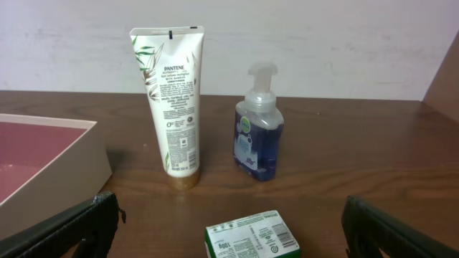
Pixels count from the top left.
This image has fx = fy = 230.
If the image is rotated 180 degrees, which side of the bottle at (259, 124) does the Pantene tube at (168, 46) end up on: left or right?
right

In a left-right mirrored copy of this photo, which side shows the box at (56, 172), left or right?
right

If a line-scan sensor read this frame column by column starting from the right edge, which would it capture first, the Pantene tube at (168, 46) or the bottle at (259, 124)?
the bottle

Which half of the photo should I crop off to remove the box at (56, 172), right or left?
left

